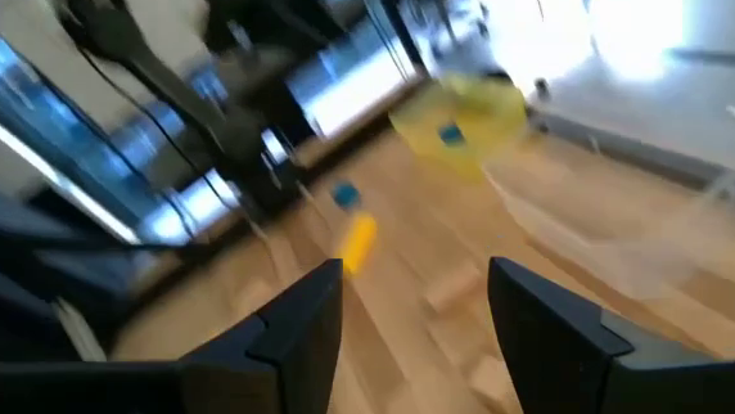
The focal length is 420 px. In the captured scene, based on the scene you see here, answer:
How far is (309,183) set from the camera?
789 millimetres

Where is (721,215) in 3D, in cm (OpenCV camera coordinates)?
(30.4, 0.7, 34.4)

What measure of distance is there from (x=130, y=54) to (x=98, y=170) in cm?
307.1

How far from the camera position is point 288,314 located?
0.244ft

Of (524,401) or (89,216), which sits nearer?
(524,401)

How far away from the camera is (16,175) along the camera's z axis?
115.14 inches

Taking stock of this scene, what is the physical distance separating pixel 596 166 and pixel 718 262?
6.55 inches

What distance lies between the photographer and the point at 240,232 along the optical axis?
76.8cm

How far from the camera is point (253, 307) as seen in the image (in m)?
0.601

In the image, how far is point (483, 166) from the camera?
559 mm

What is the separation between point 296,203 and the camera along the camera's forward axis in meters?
0.768

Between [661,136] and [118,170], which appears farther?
[118,170]

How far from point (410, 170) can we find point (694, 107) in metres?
0.362

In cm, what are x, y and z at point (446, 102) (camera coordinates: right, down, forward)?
(13.9, -18.4, 72.4)

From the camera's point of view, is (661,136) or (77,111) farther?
(77,111)

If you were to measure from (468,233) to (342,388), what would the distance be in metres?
0.220

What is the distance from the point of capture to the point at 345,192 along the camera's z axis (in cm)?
68.7

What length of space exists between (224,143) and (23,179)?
124.71 inches

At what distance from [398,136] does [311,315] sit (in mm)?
698

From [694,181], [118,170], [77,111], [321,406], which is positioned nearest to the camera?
[321,406]

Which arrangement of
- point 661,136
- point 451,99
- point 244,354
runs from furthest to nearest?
point 451,99 → point 661,136 → point 244,354

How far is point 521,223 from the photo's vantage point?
17.99 inches

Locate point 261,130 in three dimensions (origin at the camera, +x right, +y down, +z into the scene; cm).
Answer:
(-18.0, -13.0, 71.1)
